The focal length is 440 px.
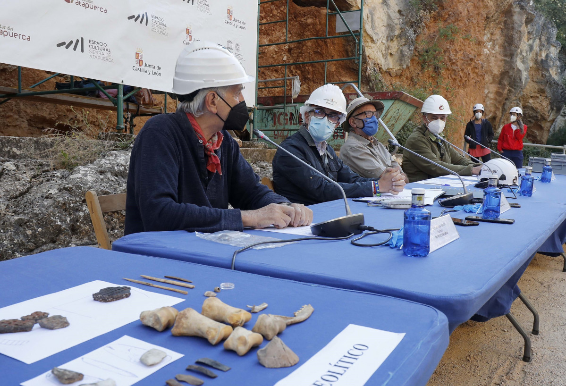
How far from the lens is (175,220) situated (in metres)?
1.77

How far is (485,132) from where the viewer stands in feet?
34.3

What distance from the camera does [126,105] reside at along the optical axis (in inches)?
219

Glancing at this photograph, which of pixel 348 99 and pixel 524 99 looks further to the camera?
pixel 524 99

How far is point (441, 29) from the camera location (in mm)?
14070

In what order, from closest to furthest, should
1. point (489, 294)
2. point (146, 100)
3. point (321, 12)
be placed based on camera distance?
point (489, 294)
point (146, 100)
point (321, 12)

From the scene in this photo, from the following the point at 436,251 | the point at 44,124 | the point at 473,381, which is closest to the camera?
the point at 436,251

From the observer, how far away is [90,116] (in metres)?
7.71

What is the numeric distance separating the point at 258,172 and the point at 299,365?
4.48 meters

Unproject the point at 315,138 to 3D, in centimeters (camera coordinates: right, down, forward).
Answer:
(25, -42, 340)

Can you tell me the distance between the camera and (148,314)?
0.83 metres

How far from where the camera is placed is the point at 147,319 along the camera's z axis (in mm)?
829

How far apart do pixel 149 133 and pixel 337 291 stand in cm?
127

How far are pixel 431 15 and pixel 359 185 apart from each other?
13175 mm

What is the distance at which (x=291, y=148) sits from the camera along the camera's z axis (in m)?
3.26

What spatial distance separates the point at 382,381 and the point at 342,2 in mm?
10999

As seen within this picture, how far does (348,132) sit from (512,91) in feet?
52.3

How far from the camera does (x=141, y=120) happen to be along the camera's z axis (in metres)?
8.98

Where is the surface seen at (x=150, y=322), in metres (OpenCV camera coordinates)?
(-0.25, 0.24, 0.82)

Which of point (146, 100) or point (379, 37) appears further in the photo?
point (379, 37)

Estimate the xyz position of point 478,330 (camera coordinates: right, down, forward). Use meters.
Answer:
(1.24, 0.87, 2.82)

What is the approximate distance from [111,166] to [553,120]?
2136cm

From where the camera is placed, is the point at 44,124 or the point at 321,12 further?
the point at 321,12
